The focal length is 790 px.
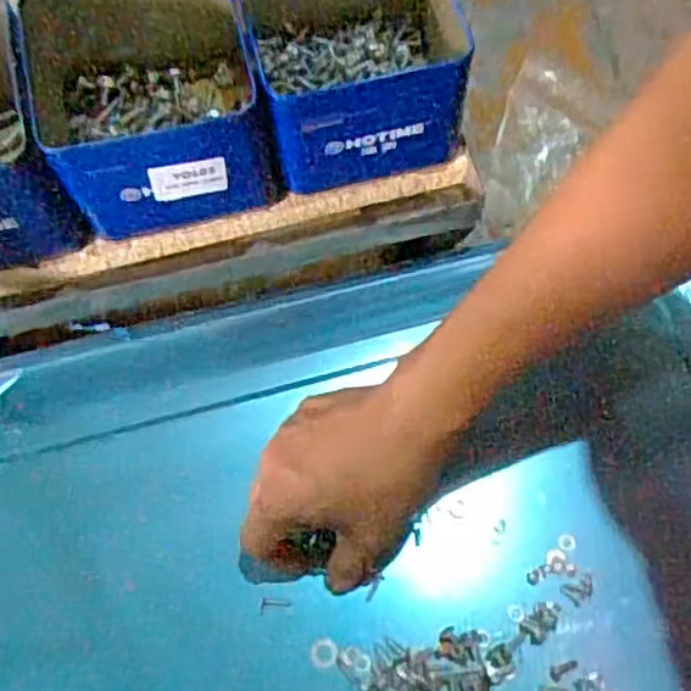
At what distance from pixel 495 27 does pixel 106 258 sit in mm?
359

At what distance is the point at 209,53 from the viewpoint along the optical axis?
1.607 feet

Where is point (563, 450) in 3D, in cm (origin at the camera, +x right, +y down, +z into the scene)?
(14.1, 6.8, 50.7)

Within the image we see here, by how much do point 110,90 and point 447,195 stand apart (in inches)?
8.45

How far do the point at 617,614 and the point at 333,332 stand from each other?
0.810 feet

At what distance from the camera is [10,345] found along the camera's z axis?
485 millimetres

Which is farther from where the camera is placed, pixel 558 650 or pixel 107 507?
pixel 107 507

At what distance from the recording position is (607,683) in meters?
0.455

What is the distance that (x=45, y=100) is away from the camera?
0.464 metres

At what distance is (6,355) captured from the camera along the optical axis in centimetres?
48.2

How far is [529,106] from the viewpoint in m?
0.582

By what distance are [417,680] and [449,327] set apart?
8.10 inches

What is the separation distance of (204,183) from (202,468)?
192mm

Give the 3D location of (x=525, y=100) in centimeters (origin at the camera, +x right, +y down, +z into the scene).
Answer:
(13.5, -18.4, 58.5)

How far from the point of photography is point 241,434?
52.3 centimetres

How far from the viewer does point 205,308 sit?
49.3 centimetres

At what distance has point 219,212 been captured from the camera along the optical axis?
1.543 feet

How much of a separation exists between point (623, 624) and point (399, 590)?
13.7cm

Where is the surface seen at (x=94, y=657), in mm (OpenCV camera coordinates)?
(-152, 189, 488)
